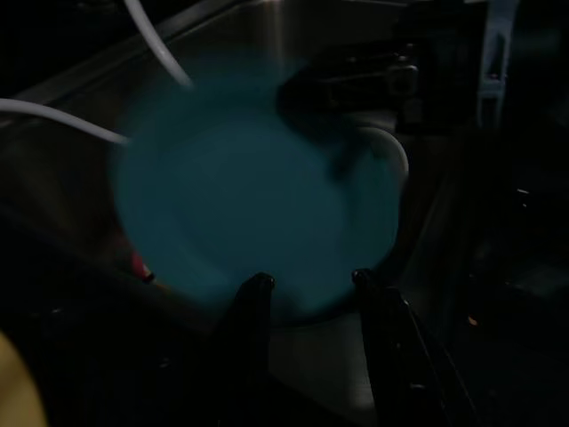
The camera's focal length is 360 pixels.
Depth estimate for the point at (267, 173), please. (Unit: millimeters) 229 mm
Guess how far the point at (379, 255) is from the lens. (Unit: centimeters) 21.0 cm
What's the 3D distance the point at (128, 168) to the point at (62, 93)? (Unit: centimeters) 18.5 cm
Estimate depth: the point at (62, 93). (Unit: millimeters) 351 mm
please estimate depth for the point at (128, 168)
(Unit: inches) 9.3 in
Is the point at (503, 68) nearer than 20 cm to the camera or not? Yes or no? yes
